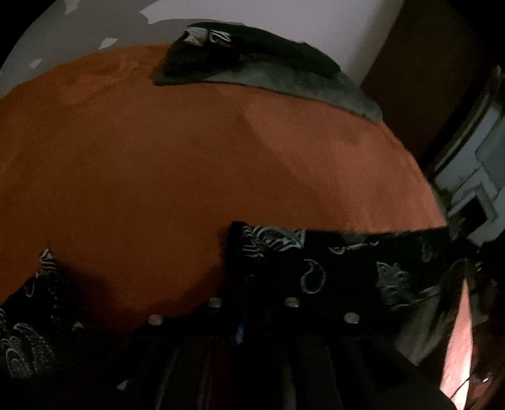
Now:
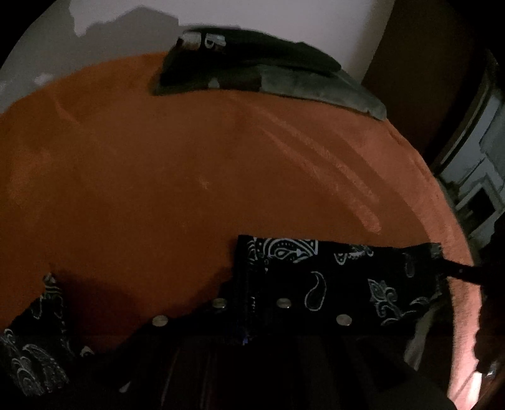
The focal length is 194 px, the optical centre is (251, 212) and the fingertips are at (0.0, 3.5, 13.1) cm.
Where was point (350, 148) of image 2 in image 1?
[344, 147]
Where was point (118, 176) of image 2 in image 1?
[119, 161]
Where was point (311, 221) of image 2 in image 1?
[304, 213]
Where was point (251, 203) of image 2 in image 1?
[247, 192]
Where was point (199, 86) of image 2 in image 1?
[202, 79]
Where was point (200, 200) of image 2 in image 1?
[197, 188]
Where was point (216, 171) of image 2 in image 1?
[214, 161]
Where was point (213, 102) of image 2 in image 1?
[215, 95]
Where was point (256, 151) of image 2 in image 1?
[254, 144]
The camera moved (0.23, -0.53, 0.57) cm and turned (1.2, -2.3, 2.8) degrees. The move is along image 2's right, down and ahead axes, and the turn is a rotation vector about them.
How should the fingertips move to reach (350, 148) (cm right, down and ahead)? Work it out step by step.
Match in image 1: (344, 147)
Lens distortion: too large to triangulate
Depth by eye ≈ 23.0 cm
Right of the camera ≈ 13.4 cm
Down from the camera ≈ -8.9 cm
Offset = (right, down, depth) - fingertips = (13.4, -8.9, 23.0) - (0.0, 3.5, 13.1) = (13.4, -12.4, 9.9) cm
If I closed now, would that point be between the fingertips? no
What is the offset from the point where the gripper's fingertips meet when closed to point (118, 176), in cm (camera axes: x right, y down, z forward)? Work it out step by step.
Match in image 1: (119, 161)
Lens distortion: too large to triangulate
Depth by eye ≈ 13.9 cm
Right of the camera ≈ -11.7 cm
Down from the camera ≈ -3.2 cm
Offset = (right, down, depth) - fingertips = (-11.7, -3.2, 13.9) - (0.0, 3.5, 13.1) = (-11.7, -6.7, 0.8) cm
If I closed now, would that point be between the fingertips? no
